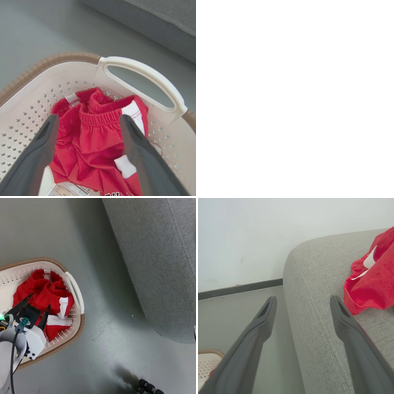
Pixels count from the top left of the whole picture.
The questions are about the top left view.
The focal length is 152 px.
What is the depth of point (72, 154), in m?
0.242
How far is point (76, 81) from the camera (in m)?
0.230
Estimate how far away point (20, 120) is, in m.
0.209
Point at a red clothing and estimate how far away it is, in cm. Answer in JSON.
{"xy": [93, 145], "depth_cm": 20.5}
